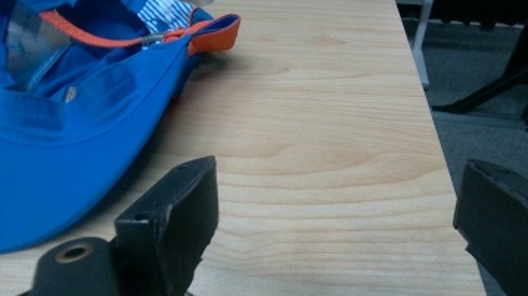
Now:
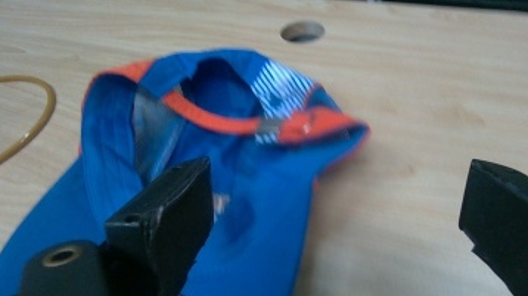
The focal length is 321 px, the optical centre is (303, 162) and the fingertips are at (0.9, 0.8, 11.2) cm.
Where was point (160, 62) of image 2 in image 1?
out of view
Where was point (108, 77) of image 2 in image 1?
out of view
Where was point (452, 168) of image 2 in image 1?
[320, 66]
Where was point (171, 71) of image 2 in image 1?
out of view
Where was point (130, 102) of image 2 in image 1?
[3, 27]
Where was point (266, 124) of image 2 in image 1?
[151, 35]
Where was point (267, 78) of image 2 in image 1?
[153, 6]
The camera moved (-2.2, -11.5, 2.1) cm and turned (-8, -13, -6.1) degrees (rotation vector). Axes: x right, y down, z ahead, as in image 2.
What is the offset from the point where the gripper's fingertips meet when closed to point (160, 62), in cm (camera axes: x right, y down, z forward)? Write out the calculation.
In image 1: out of view, so can't triangulate
Estimated depth ≈ 24.2 cm
Right of the camera = (x - centre x) * depth / focal length = (160 - 303) * 24.2 / 321 = -10.8 cm
Down from the camera = (y - centre y) * depth / focal length = (62 - 162) * 24.2 / 321 = -7.5 cm
From the fingertips = (right, down, depth) - fingertips = (-10.8, -7.5, 24.2) - (0.9, 0.8, 11.2) = (-11.7, -8.3, 13.0) cm
Between the fingers? no
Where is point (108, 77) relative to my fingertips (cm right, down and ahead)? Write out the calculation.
In image 1: out of view, so can't triangulate
Estimated depth ≈ 22.7 cm
Right of the camera ≈ -14.0 cm
Down from the camera ≈ -6.1 cm
From the fingertips = (right, down, depth) - fingertips = (-14.0, -6.1, 22.7) - (0.9, 0.8, 11.2) = (-14.9, -6.9, 11.5) cm
Between the fingers? no
